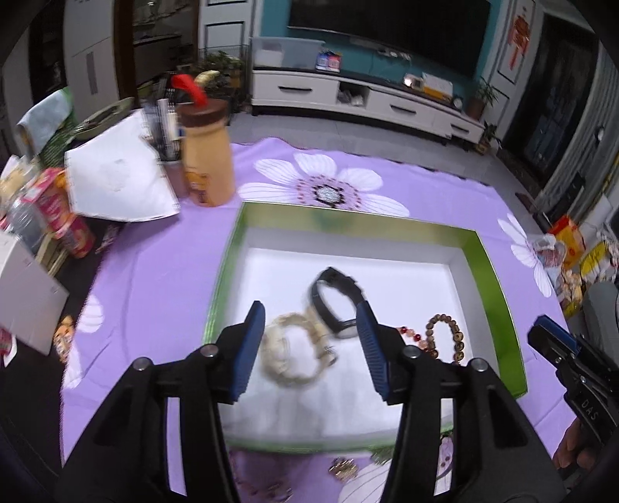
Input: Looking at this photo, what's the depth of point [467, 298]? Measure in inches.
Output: 9.6 in
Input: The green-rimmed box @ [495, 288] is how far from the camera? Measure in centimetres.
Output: 19.7 cm
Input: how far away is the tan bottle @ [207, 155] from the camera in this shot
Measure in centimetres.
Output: 25.7 cm
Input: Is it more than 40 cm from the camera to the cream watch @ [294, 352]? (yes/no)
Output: no
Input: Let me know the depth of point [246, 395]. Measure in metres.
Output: 0.172 m
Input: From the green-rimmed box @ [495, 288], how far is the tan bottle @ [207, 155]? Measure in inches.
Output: 14.4 in
